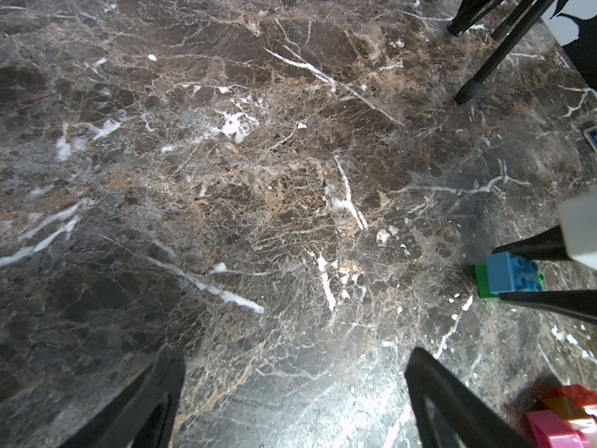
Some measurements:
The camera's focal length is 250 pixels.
<question>how far ahead along the gripper direction is the green brick @ (481, 276)
Use cm. Return JSON.</question>
<answer>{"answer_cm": 12.9}</answer>
<question>Hey, is the blue brick @ (511, 271) within 9 cm of your fingertips right now? Return JSON.</question>
<answer>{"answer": false}</answer>
<question>How far does the green brick @ (481, 276) sit to either side of the jaws? Use cm. Return JSON. Use signs: + is left.</question>
<answer>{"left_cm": -18.4}</answer>
